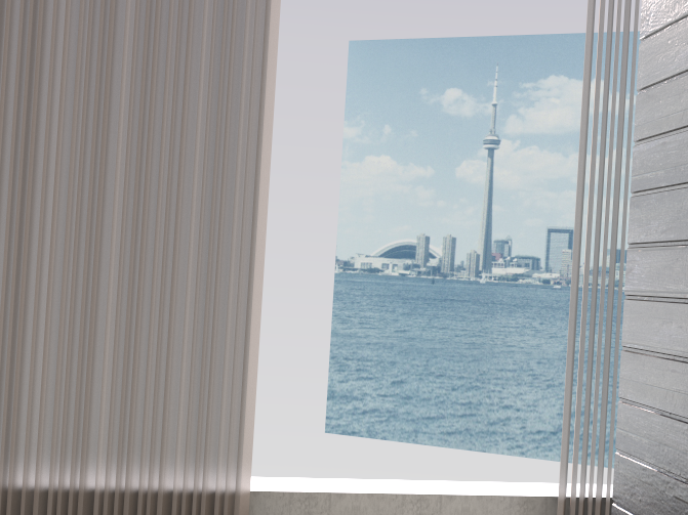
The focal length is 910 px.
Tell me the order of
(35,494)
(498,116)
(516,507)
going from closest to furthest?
(35,494) < (516,507) < (498,116)

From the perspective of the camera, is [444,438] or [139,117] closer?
[139,117]

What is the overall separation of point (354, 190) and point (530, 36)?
8.35 metres

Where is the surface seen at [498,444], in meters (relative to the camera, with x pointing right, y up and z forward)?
(5.40, -6.54, 31.44)

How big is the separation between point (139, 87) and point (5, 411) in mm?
941

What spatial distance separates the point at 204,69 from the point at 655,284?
1.32 meters

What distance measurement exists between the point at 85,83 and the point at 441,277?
3030 cm

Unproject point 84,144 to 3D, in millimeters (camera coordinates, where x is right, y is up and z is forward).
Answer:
(-697, 303, 2472)

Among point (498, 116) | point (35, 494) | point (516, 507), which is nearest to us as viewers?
point (35, 494)

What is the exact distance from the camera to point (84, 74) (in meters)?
2.50

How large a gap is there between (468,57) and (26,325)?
3134 cm

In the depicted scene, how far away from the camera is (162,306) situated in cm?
249

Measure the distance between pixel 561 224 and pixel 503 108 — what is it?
4.62 meters

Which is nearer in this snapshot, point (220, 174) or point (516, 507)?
point (220, 174)

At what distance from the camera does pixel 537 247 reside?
31.3 meters

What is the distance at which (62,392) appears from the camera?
97.0 inches

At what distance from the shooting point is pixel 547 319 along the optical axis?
102 ft

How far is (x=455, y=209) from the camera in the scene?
32397mm

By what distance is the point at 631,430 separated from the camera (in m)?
2.13

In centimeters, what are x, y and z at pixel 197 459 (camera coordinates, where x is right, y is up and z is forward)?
(-40, -56, 250)

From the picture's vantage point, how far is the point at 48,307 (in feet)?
8.04

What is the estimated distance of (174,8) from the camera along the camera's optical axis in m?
2.52

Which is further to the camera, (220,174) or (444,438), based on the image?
(444,438)
